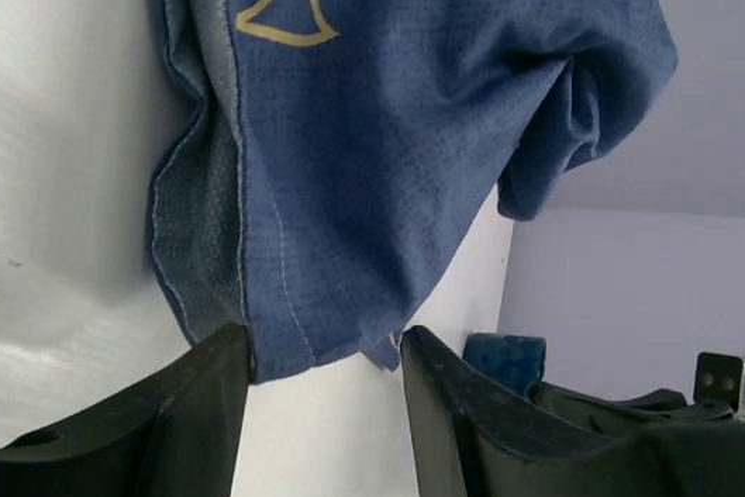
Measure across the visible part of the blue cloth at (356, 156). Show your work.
Physical size ≈ 16.3 cm
Edge pixels: (166, 156), (599, 156)
Size in the image = 599 − 166 = 433 px
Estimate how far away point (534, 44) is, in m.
0.181
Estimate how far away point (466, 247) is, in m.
0.603
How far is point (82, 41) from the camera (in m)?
0.147
